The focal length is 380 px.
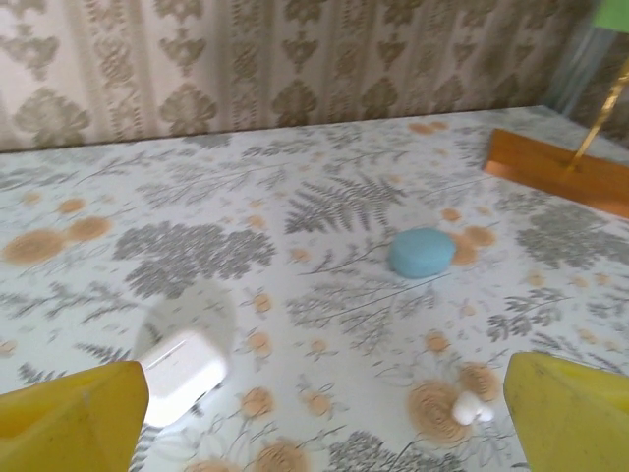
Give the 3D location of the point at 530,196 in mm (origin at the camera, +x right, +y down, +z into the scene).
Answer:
(264, -50, 473)

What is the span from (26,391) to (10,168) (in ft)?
1.33

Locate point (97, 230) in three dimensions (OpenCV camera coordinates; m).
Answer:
(-0.189, -0.005, 0.327)

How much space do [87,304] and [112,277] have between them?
0.089ft

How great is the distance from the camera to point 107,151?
0.42 meters

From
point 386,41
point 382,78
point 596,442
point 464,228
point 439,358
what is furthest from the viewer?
point 382,78

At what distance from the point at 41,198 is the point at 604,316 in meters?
0.52

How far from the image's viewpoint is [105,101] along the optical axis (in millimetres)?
420

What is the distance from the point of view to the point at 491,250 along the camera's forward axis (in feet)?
1.25

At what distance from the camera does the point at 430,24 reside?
53.9cm

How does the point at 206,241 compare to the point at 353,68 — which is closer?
the point at 206,241

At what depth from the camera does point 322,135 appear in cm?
51.9

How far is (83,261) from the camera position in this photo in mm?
300

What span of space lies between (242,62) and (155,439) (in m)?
0.41

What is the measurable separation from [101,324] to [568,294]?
38.9cm

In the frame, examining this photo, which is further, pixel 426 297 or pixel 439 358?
pixel 426 297

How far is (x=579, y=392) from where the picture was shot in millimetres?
71

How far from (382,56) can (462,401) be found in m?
0.47

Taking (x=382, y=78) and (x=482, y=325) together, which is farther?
(x=382, y=78)

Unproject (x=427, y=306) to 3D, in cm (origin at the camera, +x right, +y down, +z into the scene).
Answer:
(9.0, 5.7, 31.5)

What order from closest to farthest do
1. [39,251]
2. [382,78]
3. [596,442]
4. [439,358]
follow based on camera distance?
[596,442] < [439,358] < [39,251] < [382,78]

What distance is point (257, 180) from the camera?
1.365ft

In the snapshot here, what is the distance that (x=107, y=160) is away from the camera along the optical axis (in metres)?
0.41
